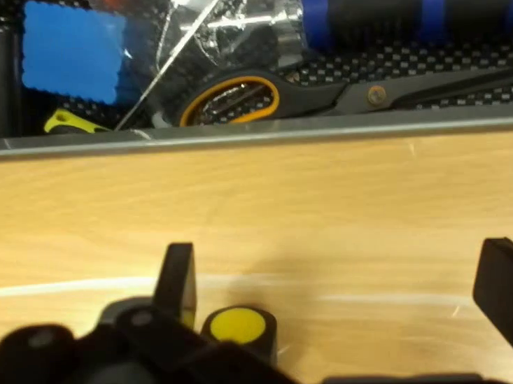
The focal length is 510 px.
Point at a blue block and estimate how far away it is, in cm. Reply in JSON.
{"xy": [77, 39], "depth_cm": 22.7}
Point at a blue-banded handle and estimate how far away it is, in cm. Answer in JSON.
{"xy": [350, 19], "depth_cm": 23.1}
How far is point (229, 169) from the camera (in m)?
0.201
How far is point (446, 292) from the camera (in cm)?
20.7
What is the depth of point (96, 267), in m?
0.225
